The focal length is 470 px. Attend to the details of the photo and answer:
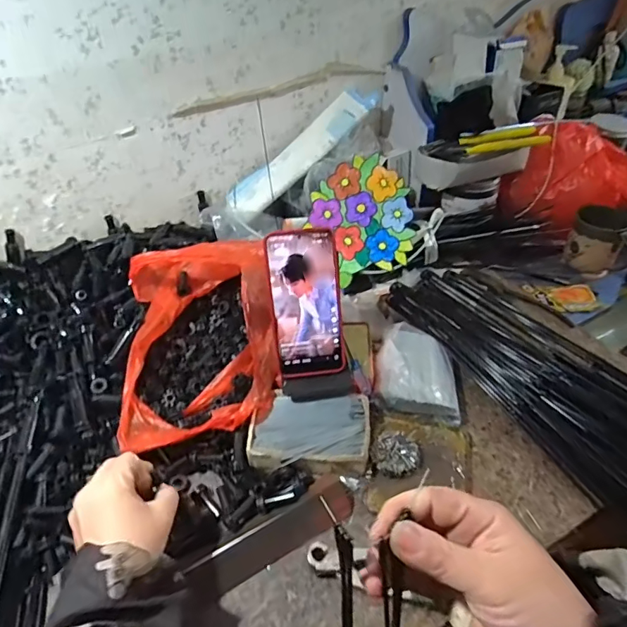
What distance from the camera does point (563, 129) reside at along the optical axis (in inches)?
32.96

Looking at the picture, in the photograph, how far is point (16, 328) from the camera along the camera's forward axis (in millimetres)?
611

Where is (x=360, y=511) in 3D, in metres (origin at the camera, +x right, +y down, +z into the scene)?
(0.047, 0.199, 0.477)

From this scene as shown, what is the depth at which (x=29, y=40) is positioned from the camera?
1.853ft

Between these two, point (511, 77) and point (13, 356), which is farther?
point (511, 77)

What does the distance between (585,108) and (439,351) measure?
866mm

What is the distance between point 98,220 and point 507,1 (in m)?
0.88

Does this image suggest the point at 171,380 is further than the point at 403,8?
No

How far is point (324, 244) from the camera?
1.652ft

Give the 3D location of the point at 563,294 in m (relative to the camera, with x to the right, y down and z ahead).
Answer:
(0.423, -0.032, 0.797)

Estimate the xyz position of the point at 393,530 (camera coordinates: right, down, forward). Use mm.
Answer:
(40, 108, 237)

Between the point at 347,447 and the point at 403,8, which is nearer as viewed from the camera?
the point at 347,447

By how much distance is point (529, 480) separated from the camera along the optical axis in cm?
49.8

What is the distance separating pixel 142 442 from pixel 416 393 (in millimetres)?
297

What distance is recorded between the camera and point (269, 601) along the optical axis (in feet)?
1.37

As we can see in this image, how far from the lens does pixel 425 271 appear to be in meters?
0.75

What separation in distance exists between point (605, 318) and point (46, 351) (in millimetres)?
1012

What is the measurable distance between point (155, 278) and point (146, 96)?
0.27m

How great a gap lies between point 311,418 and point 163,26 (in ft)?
1.84

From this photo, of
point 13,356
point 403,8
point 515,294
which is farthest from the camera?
point 403,8

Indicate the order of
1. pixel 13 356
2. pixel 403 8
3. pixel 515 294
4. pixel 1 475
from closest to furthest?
pixel 1 475 < pixel 13 356 < pixel 515 294 < pixel 403 8

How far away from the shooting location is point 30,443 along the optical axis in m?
0.51

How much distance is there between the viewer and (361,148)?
2.675 feet
